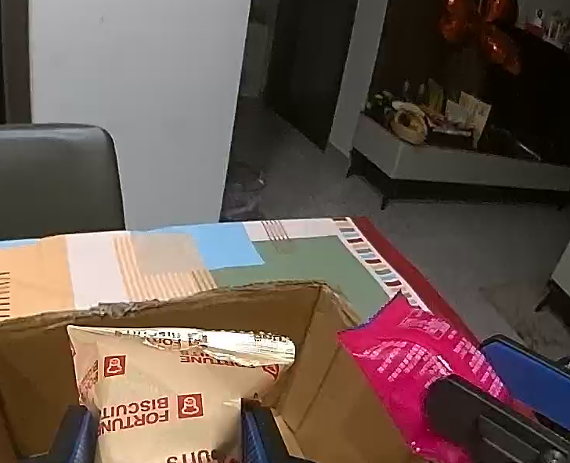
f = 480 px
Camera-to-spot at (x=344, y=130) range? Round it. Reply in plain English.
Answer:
Close to 2.8 m.
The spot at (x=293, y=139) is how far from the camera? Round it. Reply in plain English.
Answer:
Maybe 3.1 m.
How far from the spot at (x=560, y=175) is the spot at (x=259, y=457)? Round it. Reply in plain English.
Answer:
Roughly 3.7 m in a straight line.
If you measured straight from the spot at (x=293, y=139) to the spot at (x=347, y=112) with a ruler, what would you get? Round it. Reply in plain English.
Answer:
~0.5 m
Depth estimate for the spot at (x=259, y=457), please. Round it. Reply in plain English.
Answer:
Close to 0.1 m.
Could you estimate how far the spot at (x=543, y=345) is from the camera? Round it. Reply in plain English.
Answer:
Around 1.9 m.
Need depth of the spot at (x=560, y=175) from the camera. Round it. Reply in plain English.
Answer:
I'd estimate 3.1 m.
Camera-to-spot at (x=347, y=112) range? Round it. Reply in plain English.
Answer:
2.8 m, roughly.
